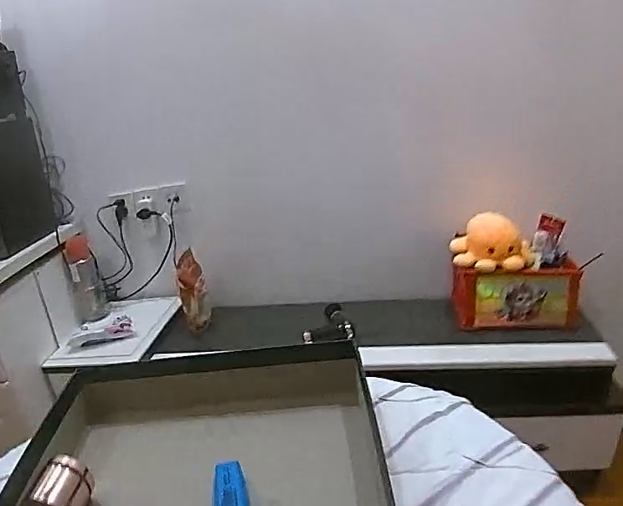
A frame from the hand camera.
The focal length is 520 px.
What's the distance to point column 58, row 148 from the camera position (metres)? 1.45 m
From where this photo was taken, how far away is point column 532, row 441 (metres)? 1.14 m
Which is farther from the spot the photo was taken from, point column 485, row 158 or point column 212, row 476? Point column 485, row 158
